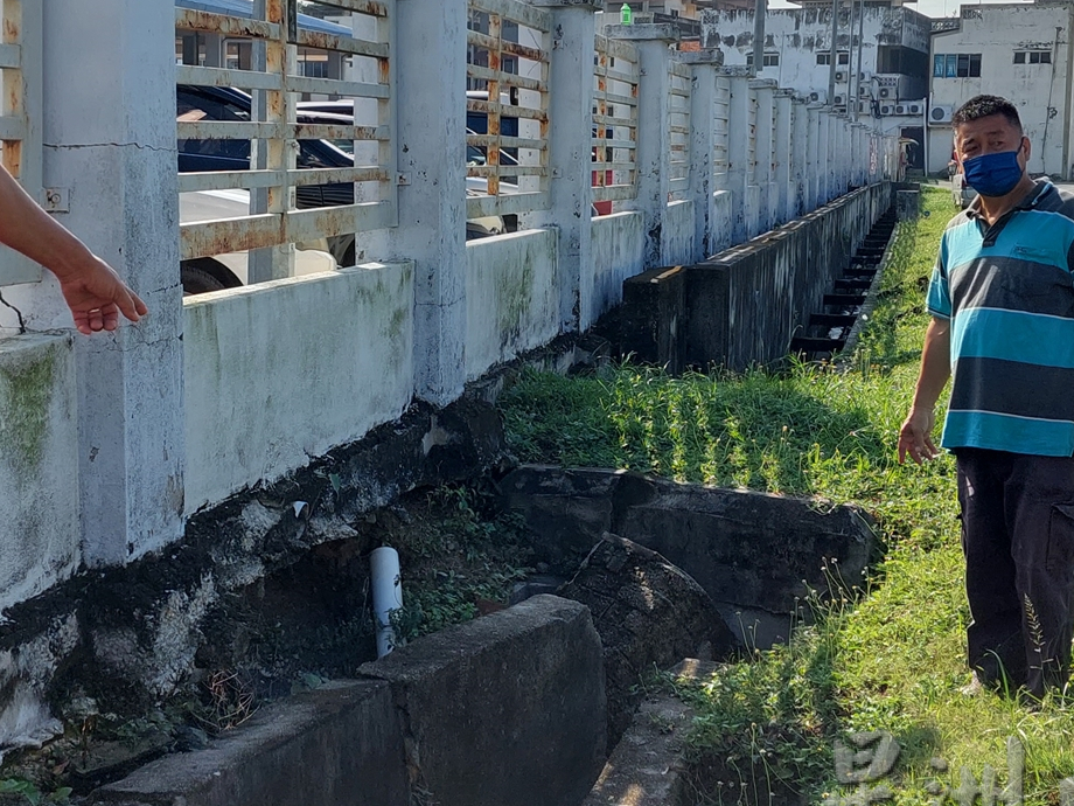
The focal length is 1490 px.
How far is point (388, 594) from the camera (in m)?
5.070
